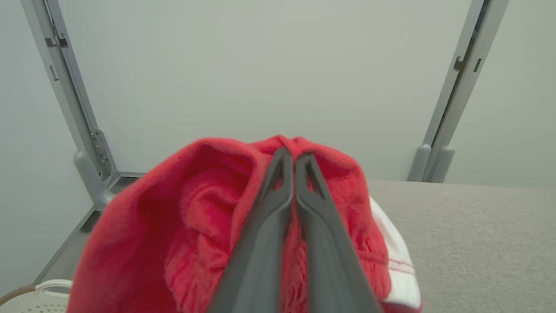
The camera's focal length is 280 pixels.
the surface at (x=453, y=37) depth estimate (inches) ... 24.8
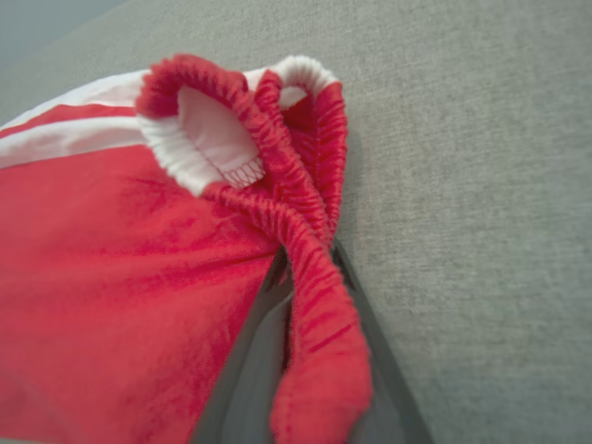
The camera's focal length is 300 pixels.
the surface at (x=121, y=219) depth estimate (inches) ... 5.0
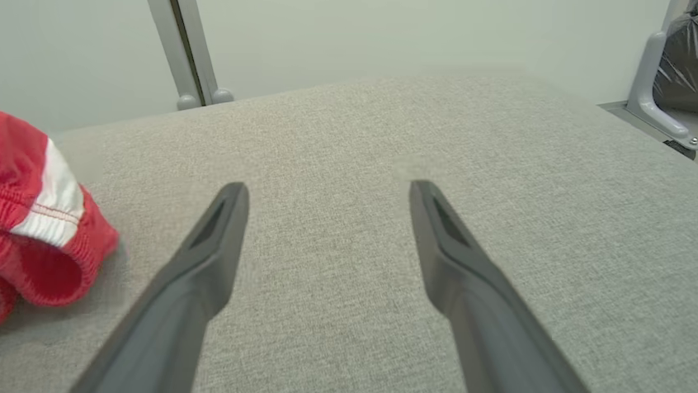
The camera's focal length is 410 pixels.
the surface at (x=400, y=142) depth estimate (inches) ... 13.2
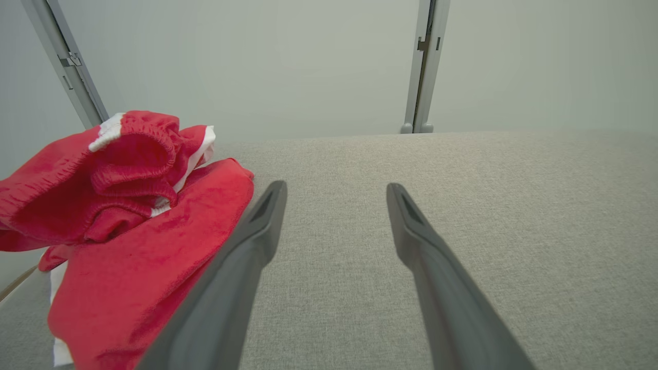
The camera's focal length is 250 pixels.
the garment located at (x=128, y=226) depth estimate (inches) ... 8.2
